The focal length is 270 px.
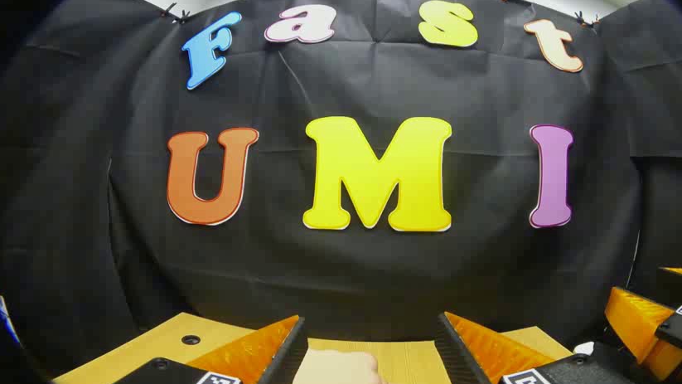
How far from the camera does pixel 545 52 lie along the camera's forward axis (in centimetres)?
51.0

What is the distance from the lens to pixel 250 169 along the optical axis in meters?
0.61

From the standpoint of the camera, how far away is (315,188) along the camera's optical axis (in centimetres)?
58.2

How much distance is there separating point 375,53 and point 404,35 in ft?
0.36

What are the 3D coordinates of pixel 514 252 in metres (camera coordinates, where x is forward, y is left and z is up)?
(0.512, -0.410, -0.162)

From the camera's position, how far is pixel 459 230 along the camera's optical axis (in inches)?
21.01

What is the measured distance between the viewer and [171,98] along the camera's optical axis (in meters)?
0.66

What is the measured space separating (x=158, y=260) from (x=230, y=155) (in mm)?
419

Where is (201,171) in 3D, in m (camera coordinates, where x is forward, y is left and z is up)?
(0.624, 0.370, 0.066)

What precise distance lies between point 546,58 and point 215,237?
1.11 metres

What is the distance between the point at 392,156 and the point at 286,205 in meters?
0.27

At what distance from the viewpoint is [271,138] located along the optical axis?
607mm

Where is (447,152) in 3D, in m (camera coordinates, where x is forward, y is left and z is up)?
(0.544, -0.233, 0.104)

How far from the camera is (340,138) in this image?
58.0cm

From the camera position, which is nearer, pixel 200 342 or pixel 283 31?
pixel 200 342

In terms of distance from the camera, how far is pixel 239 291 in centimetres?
59.0

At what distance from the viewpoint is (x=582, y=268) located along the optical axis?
44.8 centimetres

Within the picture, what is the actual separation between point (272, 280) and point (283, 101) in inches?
19.39

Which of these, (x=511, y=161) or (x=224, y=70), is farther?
(x=224, y=70)

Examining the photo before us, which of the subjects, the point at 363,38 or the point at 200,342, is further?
the point at 363,38

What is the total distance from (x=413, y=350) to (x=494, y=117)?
2.231ft
